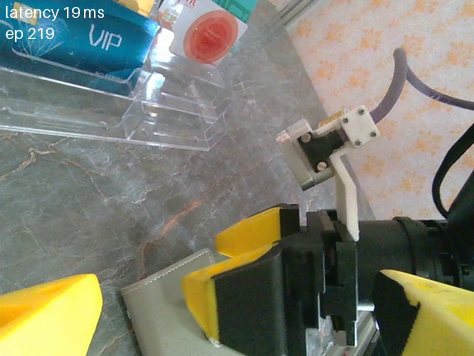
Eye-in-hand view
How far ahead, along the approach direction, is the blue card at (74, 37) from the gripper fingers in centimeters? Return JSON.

{"answer_cm": 12.5}

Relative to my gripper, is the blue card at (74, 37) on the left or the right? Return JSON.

{"answer": "left"}

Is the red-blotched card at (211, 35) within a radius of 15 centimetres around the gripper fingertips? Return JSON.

{"answer": false}

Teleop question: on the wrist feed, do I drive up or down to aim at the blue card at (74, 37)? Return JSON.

{"answer": "up"}

